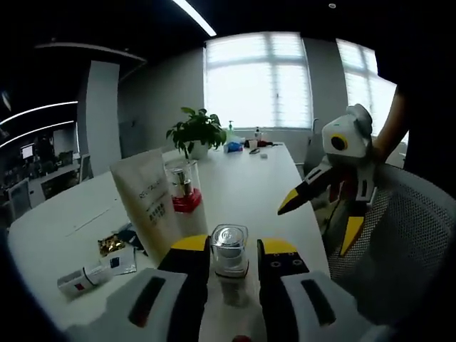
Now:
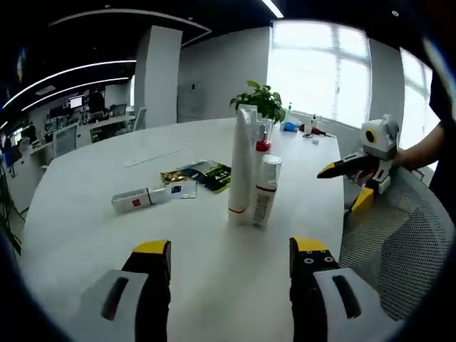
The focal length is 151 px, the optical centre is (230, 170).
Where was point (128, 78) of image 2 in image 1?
[73, 121]
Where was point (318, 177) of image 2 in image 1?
[279, 212]
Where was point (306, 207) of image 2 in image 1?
hidden
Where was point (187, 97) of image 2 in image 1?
[129, 136]
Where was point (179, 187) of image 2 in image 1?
[117, 260]
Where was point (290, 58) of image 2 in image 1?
[225, 75]
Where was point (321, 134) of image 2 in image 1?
[268, 145]
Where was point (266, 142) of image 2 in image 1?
[193, 194]
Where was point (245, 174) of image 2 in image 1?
hidden
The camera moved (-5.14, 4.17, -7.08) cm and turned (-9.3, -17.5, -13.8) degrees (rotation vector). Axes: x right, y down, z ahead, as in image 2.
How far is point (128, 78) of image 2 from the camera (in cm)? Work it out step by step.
In image 1: (73, 121)
Lens distortion: too large to triangulate
Depth ≈ 402.9 cm
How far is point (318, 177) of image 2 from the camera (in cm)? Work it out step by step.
In image 1: (279, 212)
Lens distortion: too large to triangulate
Depth ≈ 28.5 cm
